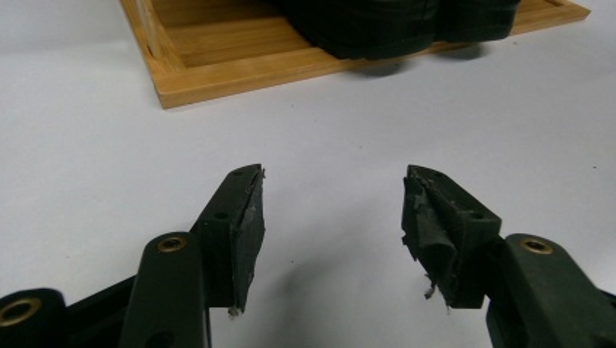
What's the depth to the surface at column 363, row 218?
~5.8 in.
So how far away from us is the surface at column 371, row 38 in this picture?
~7.6 in.
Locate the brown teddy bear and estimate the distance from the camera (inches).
Not in this picture.
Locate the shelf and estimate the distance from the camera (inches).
column 217, row 51, 8.3 in
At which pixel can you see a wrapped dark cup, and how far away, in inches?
Not found.
